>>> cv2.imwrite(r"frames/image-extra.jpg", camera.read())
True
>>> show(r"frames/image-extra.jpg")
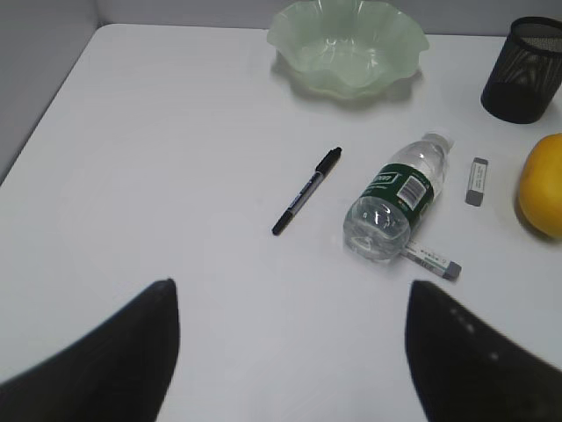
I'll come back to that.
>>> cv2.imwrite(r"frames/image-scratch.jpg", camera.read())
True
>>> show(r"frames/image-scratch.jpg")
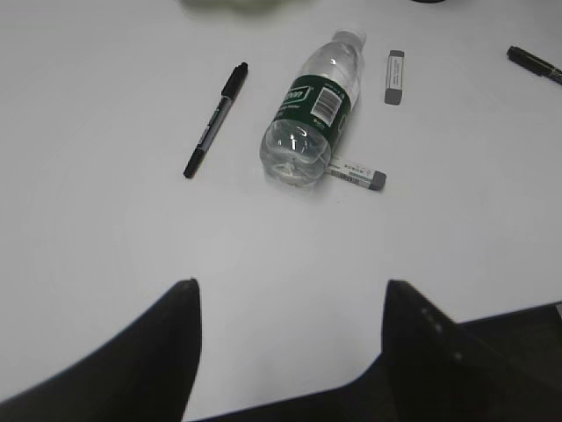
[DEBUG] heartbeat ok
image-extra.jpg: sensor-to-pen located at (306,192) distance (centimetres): 45.2
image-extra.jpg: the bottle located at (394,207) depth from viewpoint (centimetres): 37.9
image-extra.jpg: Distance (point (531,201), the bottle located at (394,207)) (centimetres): 14.7
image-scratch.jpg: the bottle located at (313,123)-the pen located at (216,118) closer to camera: bottle
